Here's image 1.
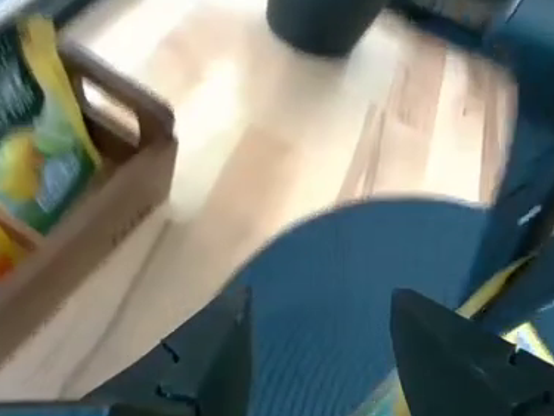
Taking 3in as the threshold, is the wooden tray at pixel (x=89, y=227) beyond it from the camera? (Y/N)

Y.

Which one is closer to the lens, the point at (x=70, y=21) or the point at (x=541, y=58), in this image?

point at (x=541, y=58)

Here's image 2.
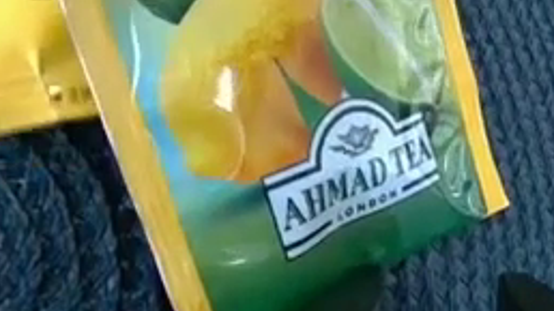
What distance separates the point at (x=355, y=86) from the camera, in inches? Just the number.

3.6

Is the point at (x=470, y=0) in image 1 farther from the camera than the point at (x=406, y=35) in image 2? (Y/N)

Y.

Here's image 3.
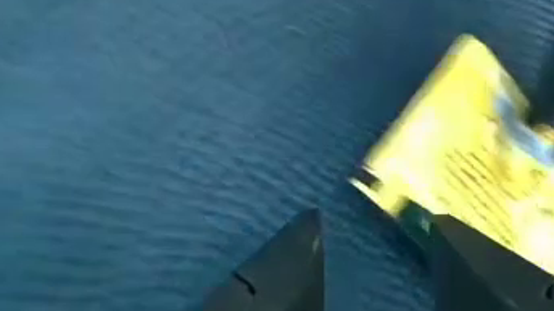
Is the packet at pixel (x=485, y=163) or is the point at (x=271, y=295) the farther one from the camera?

packet at pixel (x=485, y=163)

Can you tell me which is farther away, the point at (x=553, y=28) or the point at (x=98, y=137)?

point at (x=553, y=28)

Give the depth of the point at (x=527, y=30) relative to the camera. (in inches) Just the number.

7.1

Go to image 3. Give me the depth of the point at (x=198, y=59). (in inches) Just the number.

5.6

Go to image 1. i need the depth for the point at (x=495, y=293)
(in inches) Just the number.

4.8

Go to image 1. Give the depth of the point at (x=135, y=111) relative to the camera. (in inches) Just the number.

9.0

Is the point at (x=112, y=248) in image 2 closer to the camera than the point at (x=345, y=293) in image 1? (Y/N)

Y.

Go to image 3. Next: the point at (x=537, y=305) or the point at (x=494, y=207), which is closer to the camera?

point at (x=537, y=305)

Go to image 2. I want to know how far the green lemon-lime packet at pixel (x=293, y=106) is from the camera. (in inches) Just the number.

3.4

